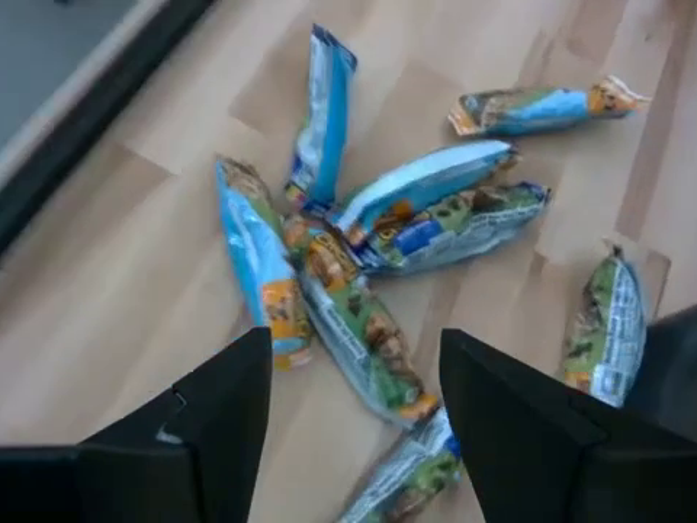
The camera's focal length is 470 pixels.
I'd like to know the distance between the surface at (135, 474) and the bars @ (397, 234). Answer in centimeters. Roughly is fine. Reply in plain English.
Answer:
Roughly 23 centimetres in a straight line.
Give me the depth of the bars @ (397, 234). Answer in centimeters. Roughly is fine. Reply in plain English.
Answer:
Close to 27 centimetres.
Tell me which of the surface at (135, 474) and the surface at (339, 355) is more distant from the lens. Reply in plain English.
Answer:
Looks like the surface at (339, 355).
Which one is closer to the lens, the surface at (468, 31) or the surface at (254, 244), in this image? Reply in plain English.
Answer:
The surface at (254, 244) is the nearer one.
